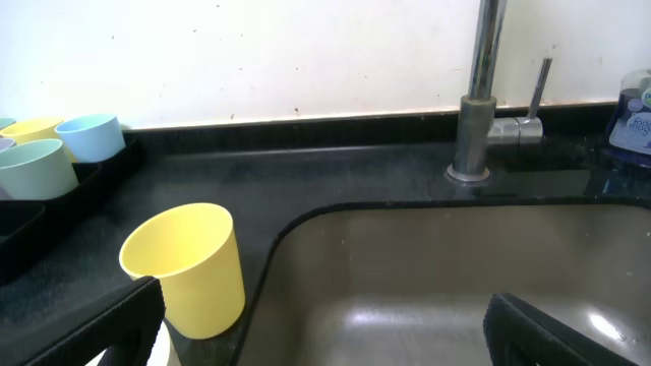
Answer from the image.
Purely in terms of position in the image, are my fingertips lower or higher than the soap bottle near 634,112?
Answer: lower
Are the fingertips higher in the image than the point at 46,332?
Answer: yes
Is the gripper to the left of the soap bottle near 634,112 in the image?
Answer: yes
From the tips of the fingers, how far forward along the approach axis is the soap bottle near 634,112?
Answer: 30.1 centimeters
